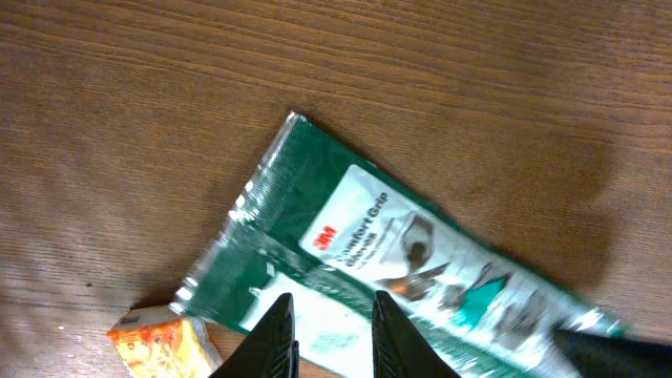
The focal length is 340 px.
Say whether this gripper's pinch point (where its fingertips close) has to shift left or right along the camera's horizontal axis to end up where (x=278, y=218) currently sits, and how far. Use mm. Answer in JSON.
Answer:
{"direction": "left", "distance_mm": 35}

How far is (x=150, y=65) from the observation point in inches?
7.30

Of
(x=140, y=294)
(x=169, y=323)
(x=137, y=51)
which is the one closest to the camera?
(x=137, y=51)

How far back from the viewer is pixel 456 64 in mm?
195

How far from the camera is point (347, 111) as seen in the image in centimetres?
19.9

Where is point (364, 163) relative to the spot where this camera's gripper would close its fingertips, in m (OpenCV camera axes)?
(0.018, -0.050, 0.112)

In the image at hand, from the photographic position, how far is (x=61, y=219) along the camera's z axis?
0.209 metres

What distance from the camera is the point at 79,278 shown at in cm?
22.1

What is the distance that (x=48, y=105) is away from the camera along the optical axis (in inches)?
7.42

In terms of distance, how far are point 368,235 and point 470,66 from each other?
118 mm

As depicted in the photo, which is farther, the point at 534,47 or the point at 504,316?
the point at 504,316

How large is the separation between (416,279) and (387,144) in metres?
0.094

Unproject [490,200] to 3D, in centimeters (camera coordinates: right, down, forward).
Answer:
(10.0, 0.7, 22.1)

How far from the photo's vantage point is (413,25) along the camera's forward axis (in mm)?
187

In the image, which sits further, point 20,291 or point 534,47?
point 20,291

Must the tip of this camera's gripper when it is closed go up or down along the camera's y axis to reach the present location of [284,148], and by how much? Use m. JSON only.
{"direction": "up", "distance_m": 0.058}

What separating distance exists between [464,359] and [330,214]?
15.7 cm

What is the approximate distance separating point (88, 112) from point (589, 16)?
0.947ft

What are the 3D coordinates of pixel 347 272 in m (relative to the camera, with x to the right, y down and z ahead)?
(0.006, 0.054, 0.224)

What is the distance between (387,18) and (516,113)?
0.314 feet

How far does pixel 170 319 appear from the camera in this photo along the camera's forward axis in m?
0.210

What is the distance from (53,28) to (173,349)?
0.630 ft

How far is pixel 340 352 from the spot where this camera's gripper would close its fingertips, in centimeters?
16.9

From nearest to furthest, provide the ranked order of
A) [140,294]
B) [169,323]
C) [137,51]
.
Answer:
[137,51] → [169,323] → [140,294]

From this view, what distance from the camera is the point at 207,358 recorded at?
219 mm

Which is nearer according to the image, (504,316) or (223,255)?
(223,255)

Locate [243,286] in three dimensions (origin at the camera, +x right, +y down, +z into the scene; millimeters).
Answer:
(-62, 64, 224)
